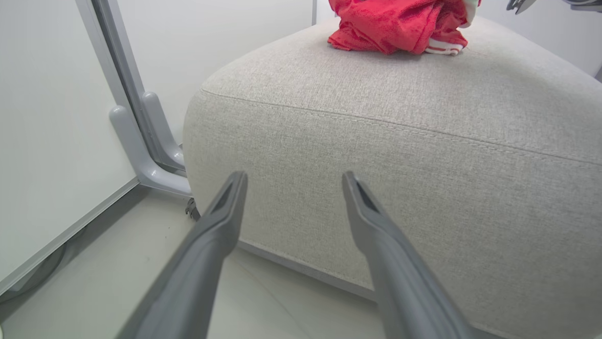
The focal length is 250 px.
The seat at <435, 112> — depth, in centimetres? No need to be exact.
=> 22 cm.
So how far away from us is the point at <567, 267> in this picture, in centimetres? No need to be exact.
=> 20 cm.
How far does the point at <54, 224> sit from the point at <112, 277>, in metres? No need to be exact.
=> 0.14 m.
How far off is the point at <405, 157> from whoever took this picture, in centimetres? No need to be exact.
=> 22 cm.
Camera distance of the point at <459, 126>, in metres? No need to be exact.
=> 0.21 m.
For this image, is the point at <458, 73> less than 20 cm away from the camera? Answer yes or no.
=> No.
